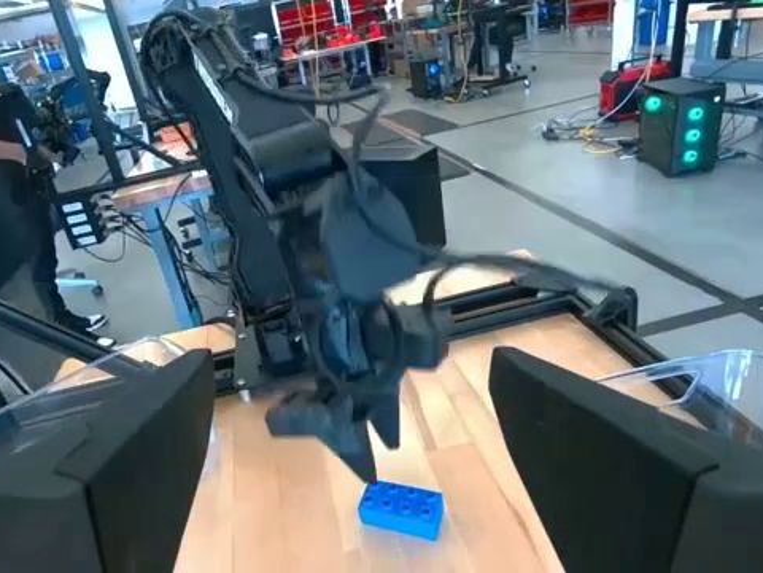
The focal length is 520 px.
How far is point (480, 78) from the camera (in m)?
5.591
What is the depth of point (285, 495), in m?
0.482
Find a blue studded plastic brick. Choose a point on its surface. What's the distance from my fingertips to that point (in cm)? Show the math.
Where the fingertips would meet: at (362, 370), depth ~ 10.9 cm
Blue studded plastic brick: at (401, 508), depth ~ 42.1 cm
Ahead = object depth - fingertip depth = 42.1 - 10.9 = 31.2 cm
Right of the fingertips ~ 6.3 cm
Down from the fingertips ~ 16.7 cm
Total distance = sqrt(ahead**2 + right**2 + down**2) = sqrt(31.2**2 + 6.3**2 + 16.7**2) = 35.9 cm
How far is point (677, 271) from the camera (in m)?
2.196
